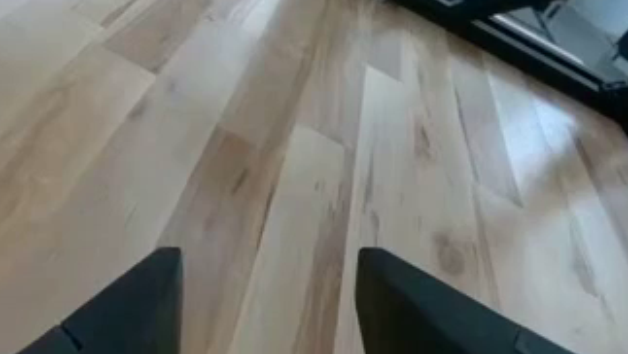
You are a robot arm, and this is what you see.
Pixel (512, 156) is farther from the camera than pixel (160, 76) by seventeen centimetres.
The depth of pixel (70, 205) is twenty-six centimetres.
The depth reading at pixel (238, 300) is twenty-seven centimetres.
